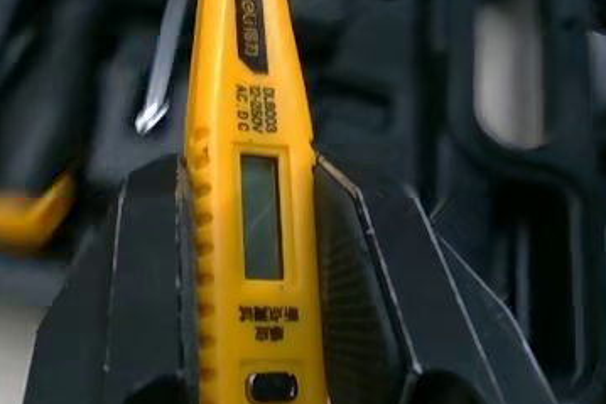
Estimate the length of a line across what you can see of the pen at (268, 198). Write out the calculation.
Real span: about 1.6 cm
Opposite edges: (192, 200), (312, 198)
Span in the image = sqrt((312 - 192)^2 + (200 - 198)^2) = 120 px
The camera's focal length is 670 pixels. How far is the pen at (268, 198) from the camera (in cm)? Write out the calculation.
Distance = focal length * real span / span in the image = 670 * 1.6 / 120 = 8.9 cm
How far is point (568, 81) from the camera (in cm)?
22.6
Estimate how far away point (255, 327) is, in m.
0.079
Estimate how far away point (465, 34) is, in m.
0.227
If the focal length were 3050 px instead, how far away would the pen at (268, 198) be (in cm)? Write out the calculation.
Distance = focal length * real span / span in the image = 3050 * 1.6 / 120 = 40.7 cm
